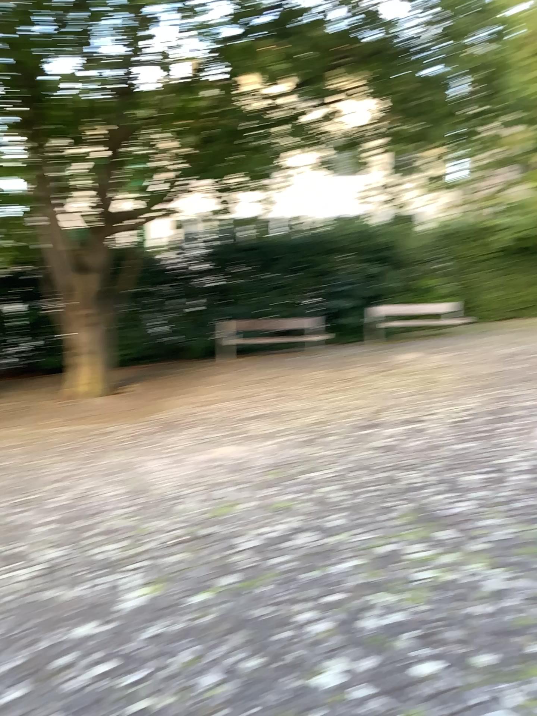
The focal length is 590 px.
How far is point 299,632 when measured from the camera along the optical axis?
2.28 metres

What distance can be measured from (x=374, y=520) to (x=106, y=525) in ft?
5.20

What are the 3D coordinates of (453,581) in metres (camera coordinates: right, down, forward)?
(0.80, 0.99, 2.55)

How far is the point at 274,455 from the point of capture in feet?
15.7

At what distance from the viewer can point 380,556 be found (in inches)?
112

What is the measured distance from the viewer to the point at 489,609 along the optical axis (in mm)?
2305

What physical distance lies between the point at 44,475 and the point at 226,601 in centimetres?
270

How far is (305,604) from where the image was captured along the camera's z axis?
8.13 ft

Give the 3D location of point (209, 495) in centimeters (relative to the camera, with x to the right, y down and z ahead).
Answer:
(-39, 97, 397)

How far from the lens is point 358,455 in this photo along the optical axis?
15.0ft

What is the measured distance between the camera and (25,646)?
2348mm

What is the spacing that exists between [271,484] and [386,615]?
5.96 feet

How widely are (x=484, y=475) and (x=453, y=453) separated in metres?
0.53

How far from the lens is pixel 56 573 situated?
2.96m

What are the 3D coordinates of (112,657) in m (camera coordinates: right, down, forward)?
(-0.58, 1.15, 2.21)

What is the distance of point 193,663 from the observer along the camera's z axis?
214 centimetres
